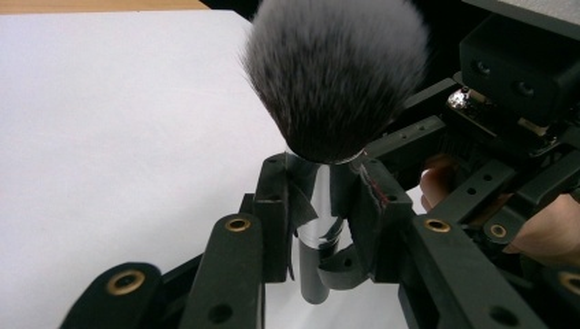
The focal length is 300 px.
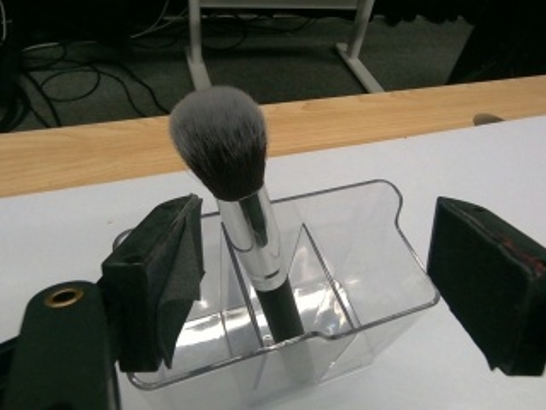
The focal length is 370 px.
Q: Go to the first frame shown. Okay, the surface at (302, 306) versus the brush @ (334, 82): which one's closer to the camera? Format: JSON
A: {"result": "brush @ (334, 82)"}
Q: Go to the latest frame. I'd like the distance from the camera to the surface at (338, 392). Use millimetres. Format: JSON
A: {"result_mm": 212}
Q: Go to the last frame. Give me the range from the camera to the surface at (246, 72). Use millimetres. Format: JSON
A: {"result_mm": 1601}
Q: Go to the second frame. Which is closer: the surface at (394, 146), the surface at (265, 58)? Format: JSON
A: {"result": "surface at (394, 146)"}
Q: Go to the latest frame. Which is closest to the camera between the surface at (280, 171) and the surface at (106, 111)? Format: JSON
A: {"result": "surface at (280, 171)"}
